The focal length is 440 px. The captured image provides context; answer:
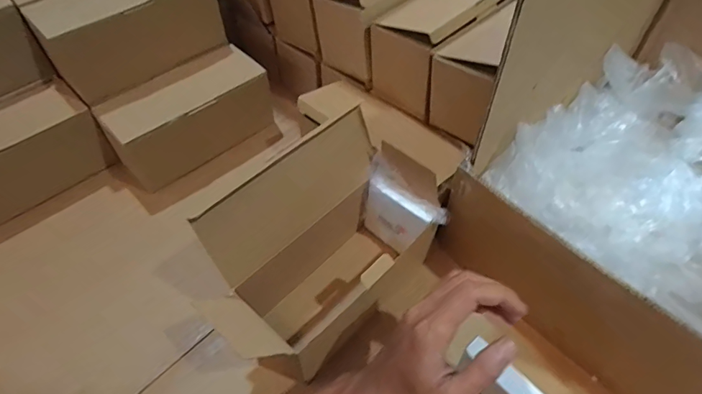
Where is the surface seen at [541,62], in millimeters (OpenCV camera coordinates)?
(227, -160, 523)

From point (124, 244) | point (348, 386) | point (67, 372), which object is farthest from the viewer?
point (124, 244)

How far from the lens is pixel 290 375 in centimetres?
45.8

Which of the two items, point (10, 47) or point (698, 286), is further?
point (10, 47)

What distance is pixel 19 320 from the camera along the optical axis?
0.51 metres

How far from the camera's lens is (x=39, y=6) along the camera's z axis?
55.5 centimetres

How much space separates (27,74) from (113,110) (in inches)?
6.27

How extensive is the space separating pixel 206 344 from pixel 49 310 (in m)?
0.20

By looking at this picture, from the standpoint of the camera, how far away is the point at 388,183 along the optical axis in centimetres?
49.7

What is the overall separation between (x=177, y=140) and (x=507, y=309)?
0.46m

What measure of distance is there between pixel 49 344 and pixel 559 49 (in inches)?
26.62

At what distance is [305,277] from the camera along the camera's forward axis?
52.4 cm

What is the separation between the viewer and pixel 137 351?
478mm

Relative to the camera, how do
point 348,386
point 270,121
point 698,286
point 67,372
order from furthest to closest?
point 270,121
point 67,372
point 698,286
point 348,386

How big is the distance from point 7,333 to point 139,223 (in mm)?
183

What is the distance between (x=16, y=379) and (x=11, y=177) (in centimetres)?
24.7

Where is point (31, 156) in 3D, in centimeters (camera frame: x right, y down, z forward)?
(-40.3, -5.1, 55.5)

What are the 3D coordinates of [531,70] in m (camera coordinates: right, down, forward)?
(0.216, -0.153, 0.529)

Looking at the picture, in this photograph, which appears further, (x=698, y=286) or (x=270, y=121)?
(x=270, y=121)

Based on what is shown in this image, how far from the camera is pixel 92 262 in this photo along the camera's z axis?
55.2 cm

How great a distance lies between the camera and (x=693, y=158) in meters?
0.45

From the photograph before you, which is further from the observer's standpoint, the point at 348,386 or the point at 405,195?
the point at 405,195

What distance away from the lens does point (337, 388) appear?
14.09 inches
